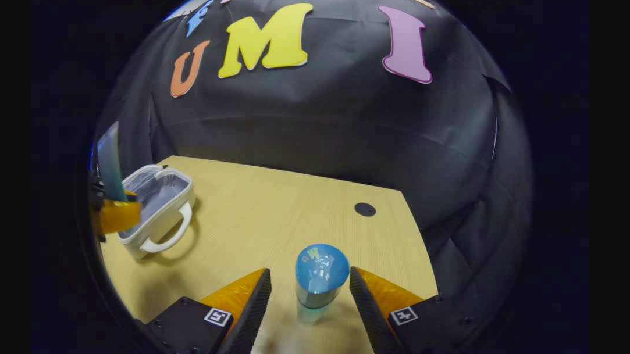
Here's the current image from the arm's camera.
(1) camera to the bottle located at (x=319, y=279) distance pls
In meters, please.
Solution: 0.096 meters
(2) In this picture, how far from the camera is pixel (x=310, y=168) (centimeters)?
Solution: 58.1 centimeters
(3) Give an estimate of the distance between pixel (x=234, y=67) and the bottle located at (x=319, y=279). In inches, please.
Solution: 26.0 inches
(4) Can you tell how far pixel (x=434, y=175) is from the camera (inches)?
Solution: 19.2 inches
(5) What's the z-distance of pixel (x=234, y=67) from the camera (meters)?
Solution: 0.455 meters
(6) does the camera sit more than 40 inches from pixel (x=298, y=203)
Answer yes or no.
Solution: no
